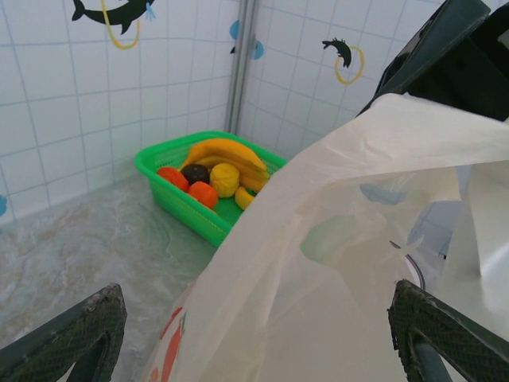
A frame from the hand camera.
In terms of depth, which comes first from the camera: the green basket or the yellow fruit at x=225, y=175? The closer one is the green basket.
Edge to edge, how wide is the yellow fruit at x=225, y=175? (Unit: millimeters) 61 mm
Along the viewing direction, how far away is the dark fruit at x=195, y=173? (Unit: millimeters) 657 mm or so.
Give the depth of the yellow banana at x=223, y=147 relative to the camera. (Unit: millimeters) Somewhere near 671 mm.
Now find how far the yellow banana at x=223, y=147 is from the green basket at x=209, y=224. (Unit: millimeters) Estimated: 211 mm.
